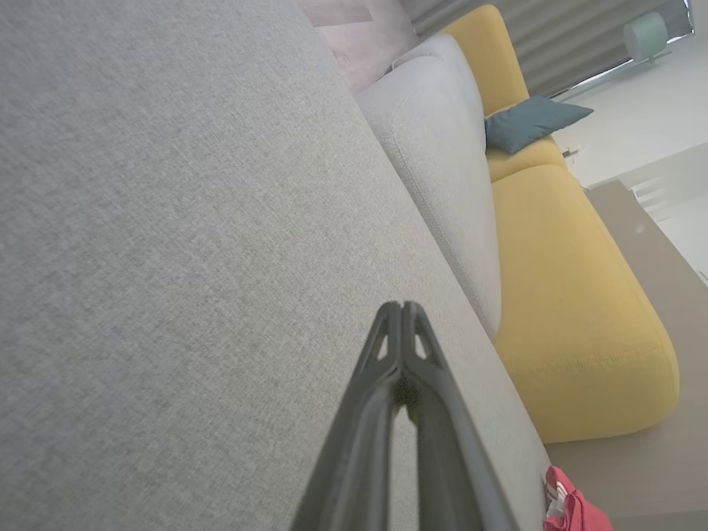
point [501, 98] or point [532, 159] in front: Point [532, 159]
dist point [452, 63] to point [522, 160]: 0.55 m
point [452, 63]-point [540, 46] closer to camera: Point [452, 63]
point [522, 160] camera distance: 1.62 m
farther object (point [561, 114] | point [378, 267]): Point [561, 114]
